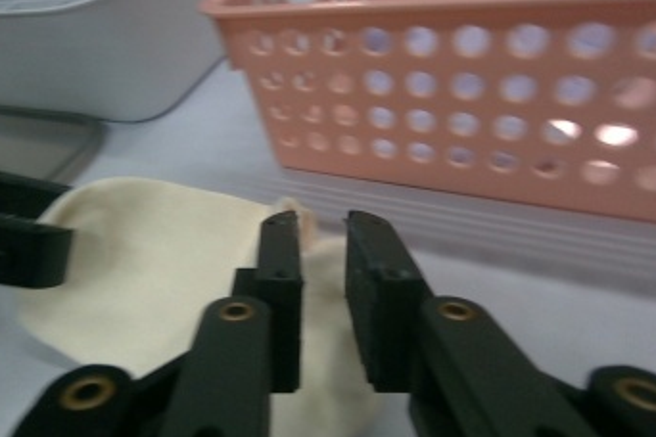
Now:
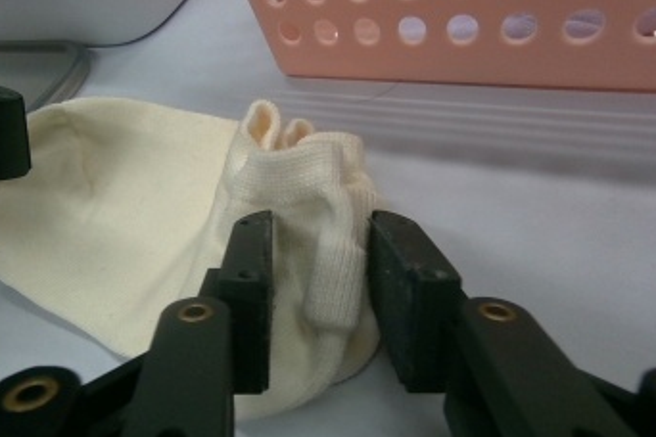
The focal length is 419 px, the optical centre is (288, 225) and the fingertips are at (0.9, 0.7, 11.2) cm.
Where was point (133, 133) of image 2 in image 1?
[152, 208]
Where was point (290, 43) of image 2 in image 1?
[287, 144]
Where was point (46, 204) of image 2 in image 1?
[74, 269]
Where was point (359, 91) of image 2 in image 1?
[342, 186]
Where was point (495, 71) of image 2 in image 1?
[446, 182]
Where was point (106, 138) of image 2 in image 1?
[128, 212]
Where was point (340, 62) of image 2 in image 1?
[327, 162]
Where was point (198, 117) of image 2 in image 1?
[212, 200]
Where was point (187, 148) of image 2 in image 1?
[201, 224]
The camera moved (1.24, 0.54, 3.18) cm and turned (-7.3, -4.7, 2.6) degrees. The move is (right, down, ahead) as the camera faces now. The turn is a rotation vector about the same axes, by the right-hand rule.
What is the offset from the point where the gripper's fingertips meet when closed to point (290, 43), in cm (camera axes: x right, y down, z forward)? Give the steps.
Match in image 1: (287, 144)
Lens distortion: small
Corrected for the turn = (287, 144) rotated by (7.3, 4.7, -2.6) degrees = (317, 86)
Shift in y = 86 - 43 = 43 px
Pixels from centre = 86 - 225 = -139 px
Depth = (focal length * move down - pixels from centre * move ahead) / shift = (419 * 0.54 - (-139) * 3.18) / 43 = (226.26 - (-442.02)) / 43 = 668.28 / 43 = 15.5 cm
Right of the camera = (x - centre x) * depth / focal length = (290 - 288) * 15.5 / 419 = 0.1 cm
Down from the camera = (y - centre y) * depth / focal length = (43 - 225) * 15.5 / 419 = -6.7 cm
From the fingertips = (right, down, depth) - fingertips = (0.1, -6.7, 15.5) - (0.9, 0.7, 11.2) = (-0.8, -7.4, 4.3) cm
Between the fingers? no
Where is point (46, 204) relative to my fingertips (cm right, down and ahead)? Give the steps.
Match in image 1: (74, 269)
Lens distortion: small
Corrected for the turn = (74, 269) rotated by (7.3, 4.7, -2.6) degrees = (118, 223)
Shift in x = 118 - 46 = 72 px
Pixels from centre = 118 - 288 = -170 px
Depth = (focal length * move right - pixels from centre * move ahead) / shift = (419 * 1.24 - (-170) * 3.18) / 72 = (519.56 - (-540.6)) / 72 = 1060.16 / 72 = 14.7 cm
Right of the camera = (x - centre x) * depth / focal length = (46 - 288) * 14.7 / 419 = -8.5 cm
Down from the camera = (y - centre y) * depth / focal length = (204 - 225) * 14.7 / 419 = -0.7 cm
From the fingertips = (right, down, depth) - fingertips = (-8.5, -0.7, 14.7) - (0.9, 0.7, 11.2) = (-9.4, -1.4, 3.5) cm
Between the fingers? no
